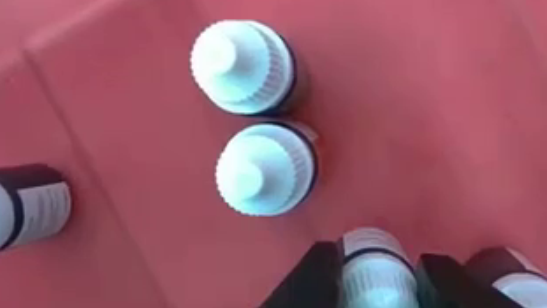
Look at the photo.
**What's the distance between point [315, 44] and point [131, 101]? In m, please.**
Approximately 0.048 m

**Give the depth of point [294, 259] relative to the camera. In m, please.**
Approximately 0.143 m

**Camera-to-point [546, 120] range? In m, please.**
Approximately 0.131 m

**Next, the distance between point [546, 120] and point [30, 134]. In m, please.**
Approximately 0.129 m

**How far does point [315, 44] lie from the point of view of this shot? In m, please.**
Approximately 0.139 m

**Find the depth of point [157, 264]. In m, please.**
Approximately 0.149 m

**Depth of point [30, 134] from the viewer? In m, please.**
Approximately 0.153 m

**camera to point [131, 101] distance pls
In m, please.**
Approximately 0.148 m

